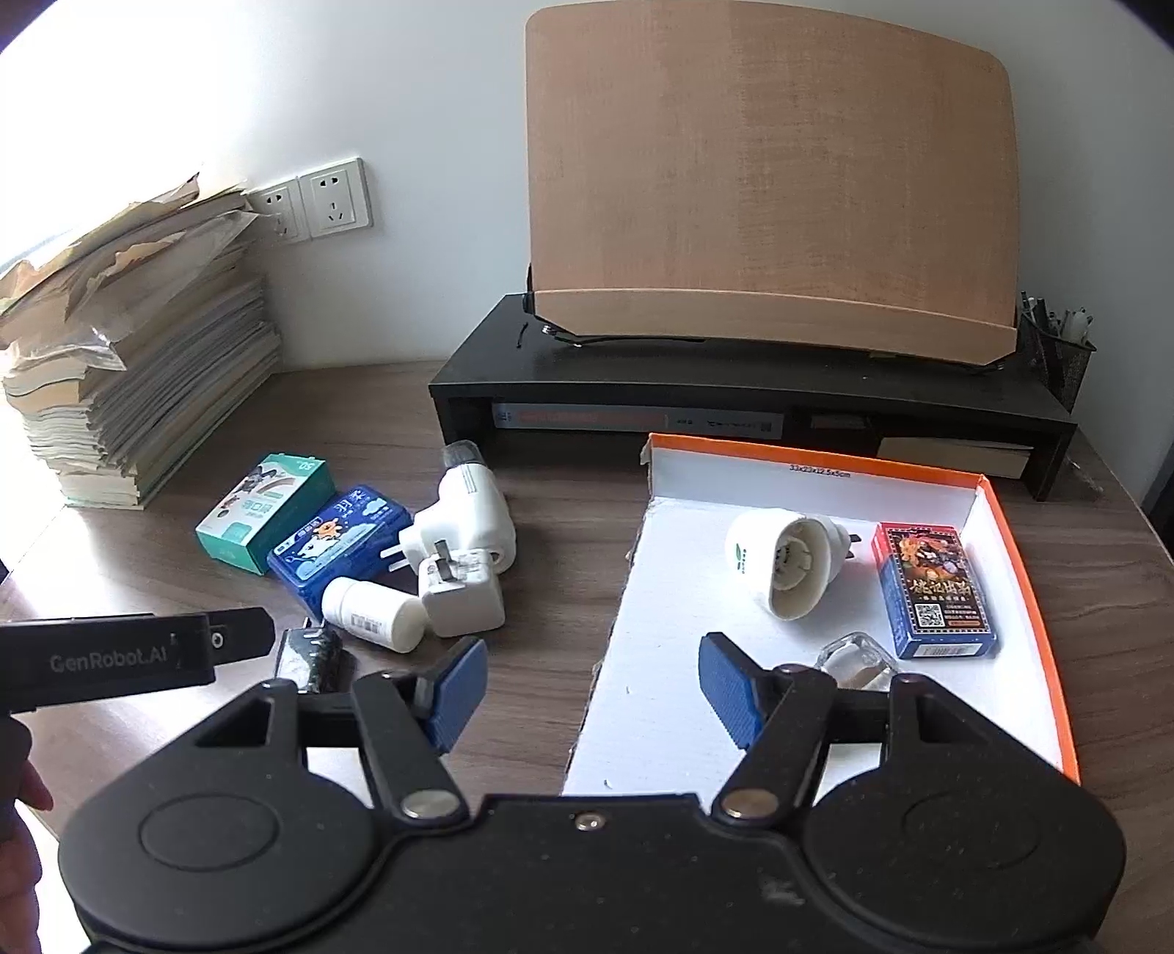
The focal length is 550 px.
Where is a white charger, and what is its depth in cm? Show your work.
Location: (462, 601)
Edge pixels: (418, 595), (497, 577)
Apparent span = √((497 − 418)² + (595 − 577)²) = 81 px
Physical span ≈ 4.2 cm
Depth = focal length × physical span ÷ apparent span = 550 × 4.2 ÷ 81 = 28.5 cm
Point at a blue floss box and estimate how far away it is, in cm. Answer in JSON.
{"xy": [344, 541], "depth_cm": 31.4}
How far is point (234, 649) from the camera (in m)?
0.162
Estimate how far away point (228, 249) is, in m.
0.479
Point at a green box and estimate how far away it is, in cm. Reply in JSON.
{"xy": [287, 488], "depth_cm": 36.5}
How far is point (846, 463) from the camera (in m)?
0.313
